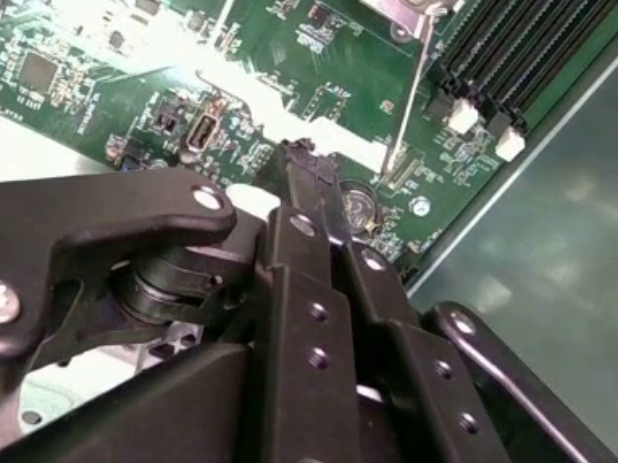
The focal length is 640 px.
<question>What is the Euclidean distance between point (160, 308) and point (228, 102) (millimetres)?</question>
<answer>127</answer>
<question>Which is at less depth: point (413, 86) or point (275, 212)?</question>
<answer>point (275, 212)</answer>
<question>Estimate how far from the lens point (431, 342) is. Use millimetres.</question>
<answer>108</answer>
